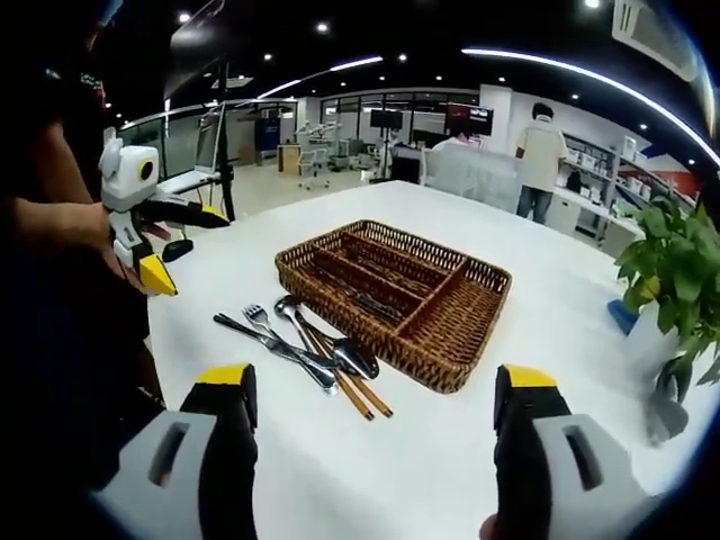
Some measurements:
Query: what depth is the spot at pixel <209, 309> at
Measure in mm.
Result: I'd say 337 mm.
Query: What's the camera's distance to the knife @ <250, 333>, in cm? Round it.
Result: Around 30 cm.
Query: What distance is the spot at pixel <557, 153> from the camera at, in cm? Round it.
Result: Depth: 144 cm.
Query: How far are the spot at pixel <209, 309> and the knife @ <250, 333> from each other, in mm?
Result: I get 113 mm.
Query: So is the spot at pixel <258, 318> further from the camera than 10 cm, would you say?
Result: Yes.
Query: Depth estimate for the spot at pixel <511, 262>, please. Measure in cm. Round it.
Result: Its depth is about 54 cm.
